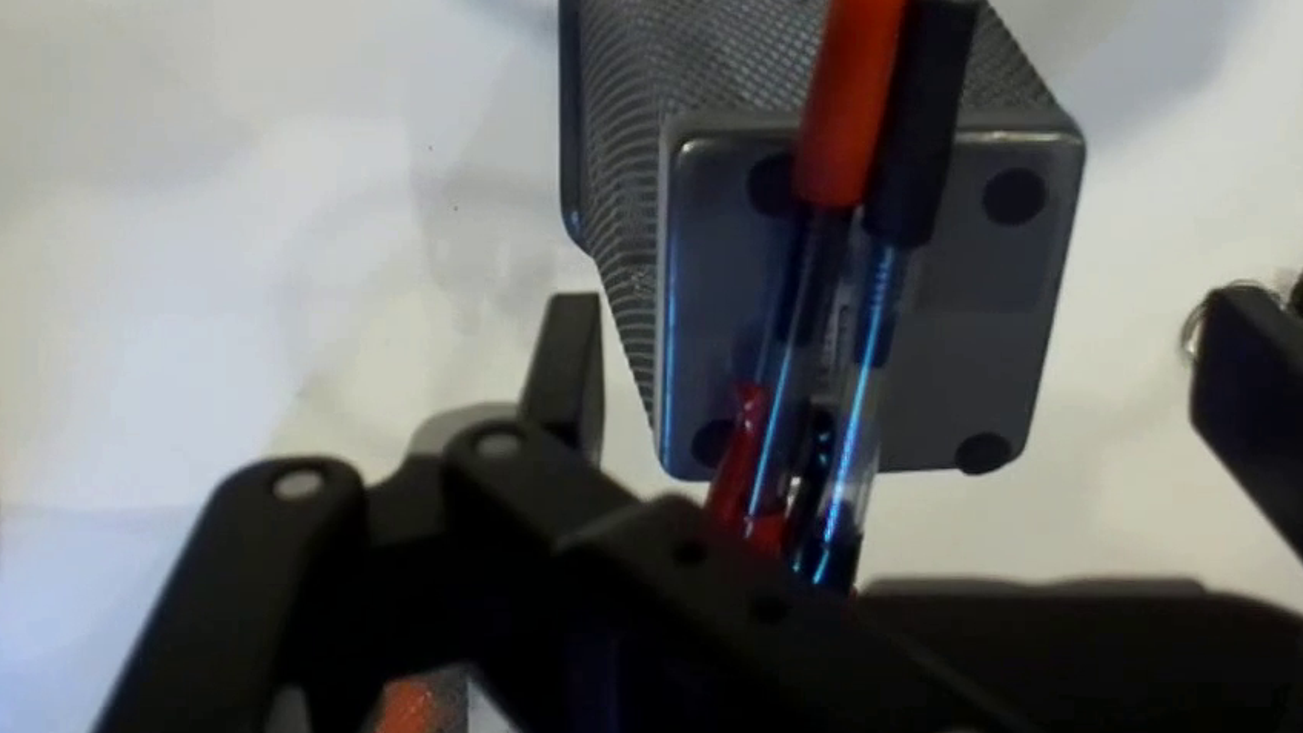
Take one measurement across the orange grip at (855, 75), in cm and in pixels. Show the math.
Actual size ≈ 1.1 cm
Edges: (815, 66), (888, 83)
Size in the image = √((888 − 815)² + (83 − 66)²) = 75 px
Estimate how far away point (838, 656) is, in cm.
7.8
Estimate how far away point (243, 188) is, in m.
0.28
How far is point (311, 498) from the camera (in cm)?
10.5
